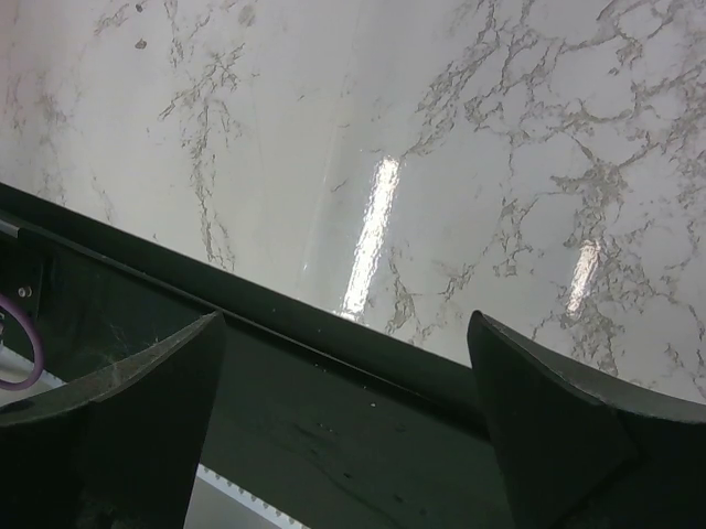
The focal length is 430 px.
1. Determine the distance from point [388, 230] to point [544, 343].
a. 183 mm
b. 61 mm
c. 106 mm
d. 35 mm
c
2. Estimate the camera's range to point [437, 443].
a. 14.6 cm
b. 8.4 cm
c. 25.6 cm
c
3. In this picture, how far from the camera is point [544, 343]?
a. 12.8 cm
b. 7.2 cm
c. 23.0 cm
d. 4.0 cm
c
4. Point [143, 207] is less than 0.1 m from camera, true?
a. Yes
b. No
b
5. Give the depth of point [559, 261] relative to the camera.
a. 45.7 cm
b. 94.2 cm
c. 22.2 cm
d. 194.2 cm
c
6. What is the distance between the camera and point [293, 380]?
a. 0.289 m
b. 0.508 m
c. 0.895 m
a
